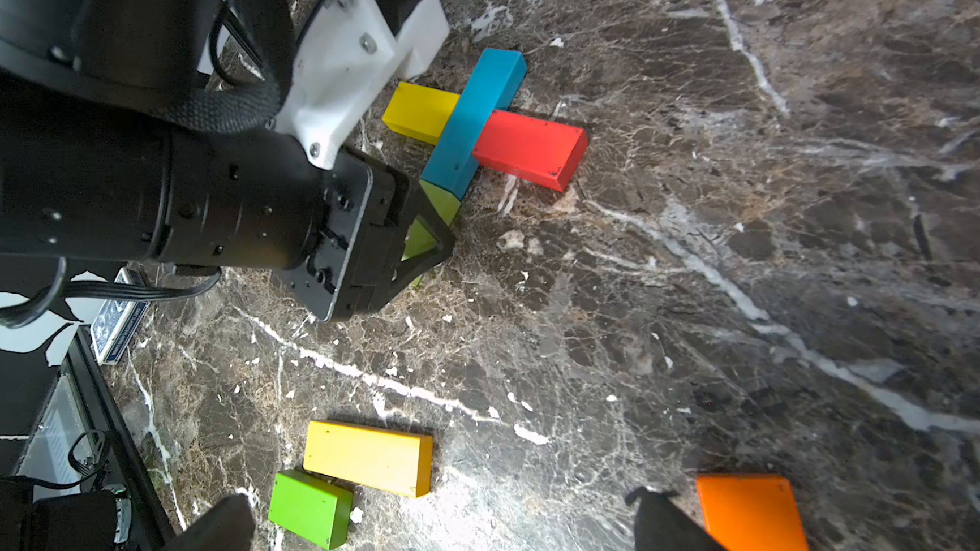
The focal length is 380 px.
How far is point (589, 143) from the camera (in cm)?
21.5
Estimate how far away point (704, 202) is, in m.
0.180
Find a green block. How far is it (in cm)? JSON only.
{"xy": [310, 505], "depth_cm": 24.4}
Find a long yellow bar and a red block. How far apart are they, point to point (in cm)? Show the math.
Long yellow bar: at (378, 458), depth: about 22.5 cm
Red block: at (536, 149), depth: about 21.5 cm
Difference in the image plane: about 18.9 cm
Depth difference = 22.5 - 21.5 = 1.0 cm
Total distance = sqrt(difference in the image plane^2 + depth difference^2) = sqrt(18.9^2 + 1.0^2) = 18.9 cm
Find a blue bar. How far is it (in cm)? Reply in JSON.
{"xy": [498, 73], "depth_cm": 24.0}
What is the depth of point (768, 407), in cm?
15.4
